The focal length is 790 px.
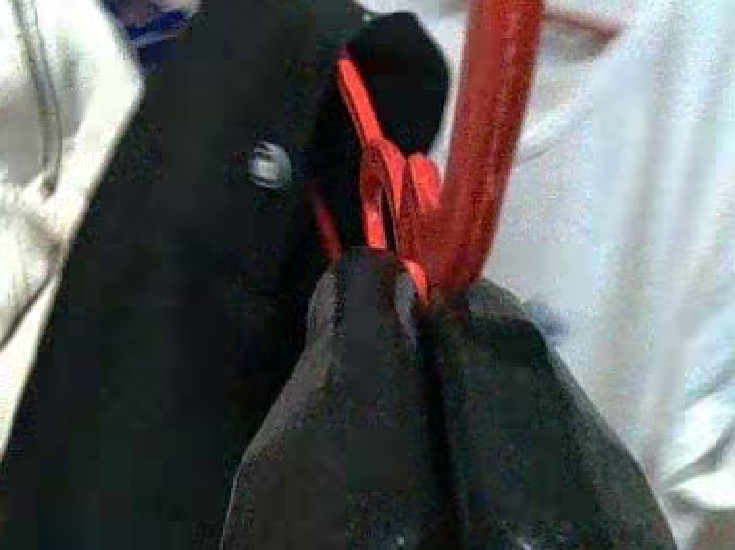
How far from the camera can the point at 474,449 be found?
65 millimetres

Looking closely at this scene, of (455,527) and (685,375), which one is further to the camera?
(685,375)

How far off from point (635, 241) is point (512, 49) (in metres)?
0.348

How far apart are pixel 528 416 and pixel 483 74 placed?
0.029 meters

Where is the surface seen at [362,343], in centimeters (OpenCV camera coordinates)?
(-0.1, 0.6, 7.4)

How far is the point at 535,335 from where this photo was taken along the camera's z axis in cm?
7.7

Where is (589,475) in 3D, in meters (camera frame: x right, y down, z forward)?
(0.018, 0.016, 0.065)

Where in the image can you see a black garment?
(193, 404)

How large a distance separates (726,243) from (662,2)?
0.107 meters

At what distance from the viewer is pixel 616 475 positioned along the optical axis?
6.7 cm

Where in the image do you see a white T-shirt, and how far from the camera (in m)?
[734,195], 0.328 m

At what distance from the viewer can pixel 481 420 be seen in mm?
67

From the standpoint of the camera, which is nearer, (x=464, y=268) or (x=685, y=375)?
(x=464, y=268)

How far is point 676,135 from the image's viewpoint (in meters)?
0.349

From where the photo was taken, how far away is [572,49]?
382 mm

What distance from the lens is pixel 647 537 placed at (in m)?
0.064

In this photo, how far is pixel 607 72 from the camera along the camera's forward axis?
14.25 inches
